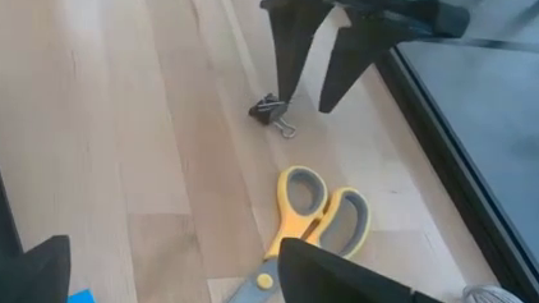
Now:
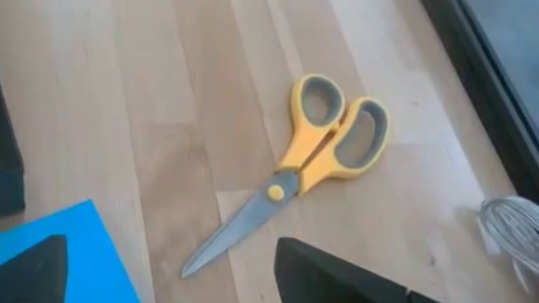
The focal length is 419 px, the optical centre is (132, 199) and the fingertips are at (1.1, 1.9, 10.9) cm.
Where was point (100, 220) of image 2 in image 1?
out of view
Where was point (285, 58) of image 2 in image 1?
[272, 152]
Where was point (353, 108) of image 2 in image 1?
[335, 197]
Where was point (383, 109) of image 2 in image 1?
[363, 198]
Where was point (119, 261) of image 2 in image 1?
out of view
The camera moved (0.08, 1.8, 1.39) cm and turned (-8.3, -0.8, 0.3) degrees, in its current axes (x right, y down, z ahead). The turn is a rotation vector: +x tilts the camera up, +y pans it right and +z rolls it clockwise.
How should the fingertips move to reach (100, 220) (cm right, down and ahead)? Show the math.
In image 1: out of view, so can't triangulate
Estimated depth ≈ 22.1 cm
Right of the camera = (x − centre x) × depth / focal length = (100 − 132) × 22.1 / 419 = -1.7 cm
Down from the camera = (y − centre y) × depth / focal length = (220 − 199) × 22.1 / 419 = 1.1 cm
Offset = (right, down, depth) − fingertips = (-1.7, 1.1, 22.1) − (1.1, 1.9, 10.9) = (-2.8, -0.8, 11.2) cm
Between the fingers? no
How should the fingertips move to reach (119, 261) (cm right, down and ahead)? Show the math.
In image 1: out of view, so can't triangulate
Estimated depth ≈ 21.2 cm
Right of the camera = (x − centre x) × depth / focal length = (119 − 132) × 21.2 / 419 = -0.7 cm
Down from the camera = (y − centre y) × depth / focal length = (261 − 199) × 21.2 / 419 = 3.1 cm
Offset = (right, down, depth) − fingertips = (-0.7, 3.1, 21.2) − (1.1, 1.9, 10.9) = (-1.8, 1.2, 10.3) cm
Between the fingers? no
